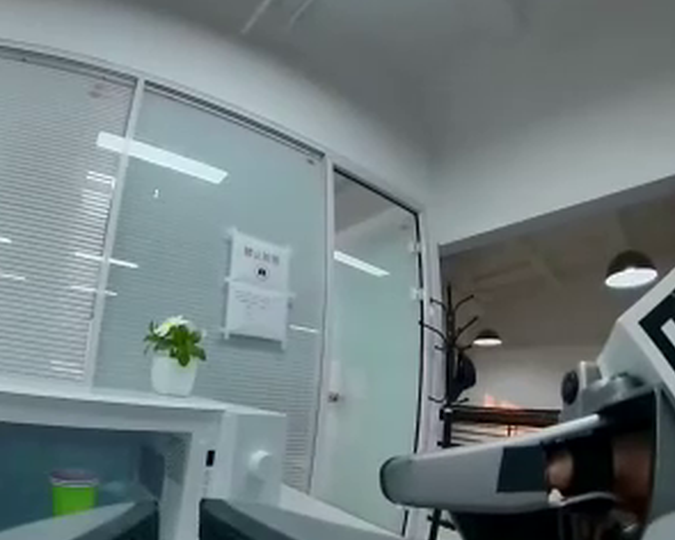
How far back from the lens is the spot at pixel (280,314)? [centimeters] Close to 164.0 cm.
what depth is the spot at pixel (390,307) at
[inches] 96.4 in or so.
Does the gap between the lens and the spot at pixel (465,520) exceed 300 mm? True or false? false
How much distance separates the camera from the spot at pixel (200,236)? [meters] Its depth is about 1.428 m.
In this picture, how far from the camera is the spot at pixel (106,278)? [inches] Roughly 42.2 in from the viewpoint.
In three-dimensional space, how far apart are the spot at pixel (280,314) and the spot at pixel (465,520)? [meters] That's roughly 1.527 m.
